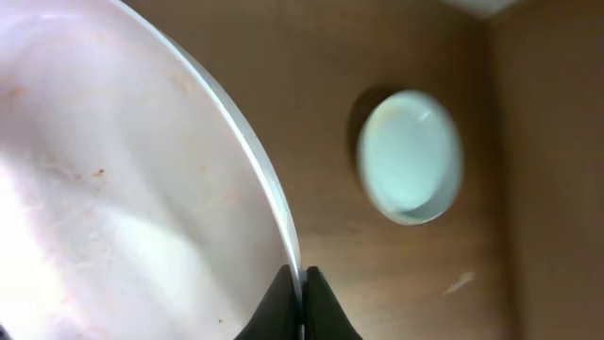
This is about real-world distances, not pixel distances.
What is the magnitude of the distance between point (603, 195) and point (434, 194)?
280 millimetres

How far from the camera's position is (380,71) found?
1.547 feet

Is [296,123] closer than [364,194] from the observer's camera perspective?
Yes

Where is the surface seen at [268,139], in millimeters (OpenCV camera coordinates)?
(-37, -36, 366)

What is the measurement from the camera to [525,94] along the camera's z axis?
0.587 meters

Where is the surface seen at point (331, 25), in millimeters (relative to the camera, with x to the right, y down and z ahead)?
(47, -205, 438)

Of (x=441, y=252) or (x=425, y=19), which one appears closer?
(x=441, y=252)

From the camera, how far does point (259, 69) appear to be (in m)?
0.373

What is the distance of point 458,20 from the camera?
0.594 m

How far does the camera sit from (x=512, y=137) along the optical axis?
0.601m

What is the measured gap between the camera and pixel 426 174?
1.565ft

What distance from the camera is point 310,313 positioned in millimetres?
65

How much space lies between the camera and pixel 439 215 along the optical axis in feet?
1.606

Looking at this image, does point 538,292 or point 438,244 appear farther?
point 538,292

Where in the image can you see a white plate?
[114,190]

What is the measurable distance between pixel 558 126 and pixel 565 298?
30.0cm

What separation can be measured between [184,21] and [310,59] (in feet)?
0.527

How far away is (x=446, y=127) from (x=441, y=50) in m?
0.162
